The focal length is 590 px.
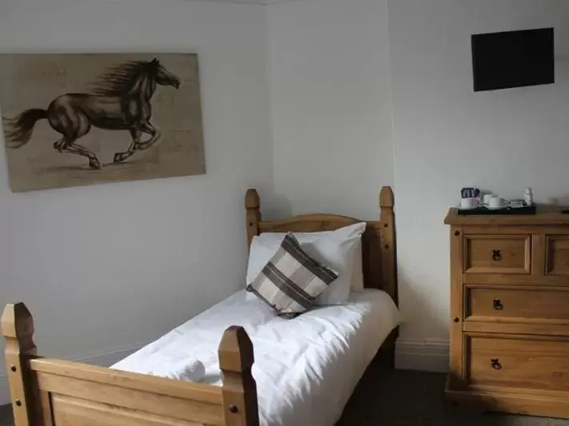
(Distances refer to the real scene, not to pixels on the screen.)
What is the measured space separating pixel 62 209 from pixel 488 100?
257 cm

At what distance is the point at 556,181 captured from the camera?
3.19 m

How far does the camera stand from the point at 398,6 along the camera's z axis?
3.36m

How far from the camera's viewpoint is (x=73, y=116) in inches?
139

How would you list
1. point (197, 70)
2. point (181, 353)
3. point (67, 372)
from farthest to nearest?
point (197, 70)
point (181, 353)
point (67, 372)

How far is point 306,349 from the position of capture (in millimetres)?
2684

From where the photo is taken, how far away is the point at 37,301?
355 cm

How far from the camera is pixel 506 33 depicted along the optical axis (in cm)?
294

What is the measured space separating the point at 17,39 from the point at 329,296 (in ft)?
7.59

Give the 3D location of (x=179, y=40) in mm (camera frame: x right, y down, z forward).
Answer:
(-673, -1109, 3791)

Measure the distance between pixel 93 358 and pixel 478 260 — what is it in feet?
7.91

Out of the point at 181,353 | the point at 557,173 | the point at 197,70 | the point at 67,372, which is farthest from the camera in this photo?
the point at 197,70

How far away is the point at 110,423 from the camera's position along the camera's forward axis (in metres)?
2.07

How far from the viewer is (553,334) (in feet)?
9.59

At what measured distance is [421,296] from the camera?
140 inches

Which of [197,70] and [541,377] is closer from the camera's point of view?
[541,377]

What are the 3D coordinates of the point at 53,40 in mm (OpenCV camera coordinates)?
(-1355, -1013, 3461)

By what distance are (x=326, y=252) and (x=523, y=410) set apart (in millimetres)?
1331

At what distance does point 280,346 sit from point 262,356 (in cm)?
15

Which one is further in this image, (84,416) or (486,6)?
(486,6)

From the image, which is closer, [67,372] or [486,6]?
[67,372]

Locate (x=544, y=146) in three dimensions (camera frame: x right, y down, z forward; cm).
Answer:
(141, -36, 320)

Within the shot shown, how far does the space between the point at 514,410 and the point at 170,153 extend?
2492 mm
